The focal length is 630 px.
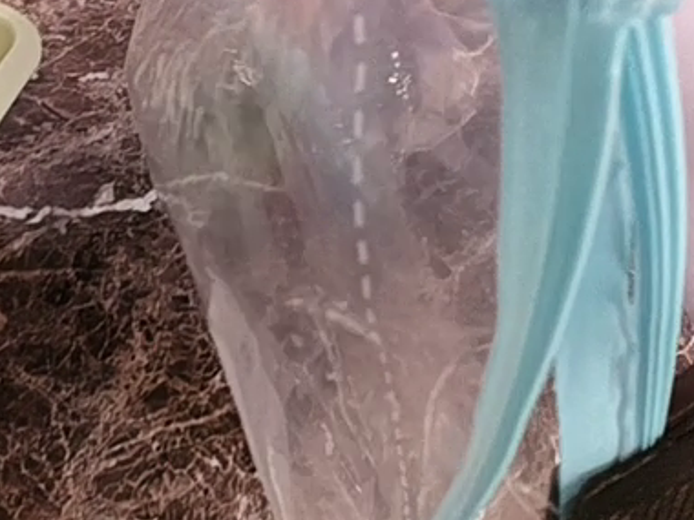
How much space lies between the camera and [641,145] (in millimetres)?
52

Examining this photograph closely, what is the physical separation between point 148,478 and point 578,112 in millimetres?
214

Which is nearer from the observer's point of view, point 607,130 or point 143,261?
point 607,130

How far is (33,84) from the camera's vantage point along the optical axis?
0.853 ft

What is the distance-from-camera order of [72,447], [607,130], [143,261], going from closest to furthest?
[607,130] → [72,447] → [143,261]

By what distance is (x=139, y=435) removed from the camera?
22.4 centimetres

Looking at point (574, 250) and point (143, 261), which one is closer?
point (574, 250)

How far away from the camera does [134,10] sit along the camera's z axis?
0.314 m

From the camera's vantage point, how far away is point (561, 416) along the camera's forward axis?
0.066 m

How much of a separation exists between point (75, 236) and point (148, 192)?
0.042m

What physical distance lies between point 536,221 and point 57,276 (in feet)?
0.716

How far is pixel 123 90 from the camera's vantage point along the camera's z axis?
0.943 feet

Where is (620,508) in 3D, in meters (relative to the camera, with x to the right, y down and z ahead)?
(0.034, 0.030, 0.068)

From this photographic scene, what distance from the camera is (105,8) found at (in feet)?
0.996

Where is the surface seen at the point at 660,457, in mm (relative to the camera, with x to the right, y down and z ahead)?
(39, 24, 69)

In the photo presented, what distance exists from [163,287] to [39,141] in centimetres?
8.7

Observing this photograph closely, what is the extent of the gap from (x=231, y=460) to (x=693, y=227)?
53.8 centimetres

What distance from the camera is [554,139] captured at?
55 mm

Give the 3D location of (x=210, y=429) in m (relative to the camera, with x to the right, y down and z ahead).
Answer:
(-0.054, 0.068, 0.241)

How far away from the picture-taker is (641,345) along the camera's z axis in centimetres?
6.2

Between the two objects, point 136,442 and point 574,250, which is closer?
point 574,250

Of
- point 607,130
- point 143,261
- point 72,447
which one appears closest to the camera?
point 607,130

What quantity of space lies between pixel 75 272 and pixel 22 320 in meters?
0.031
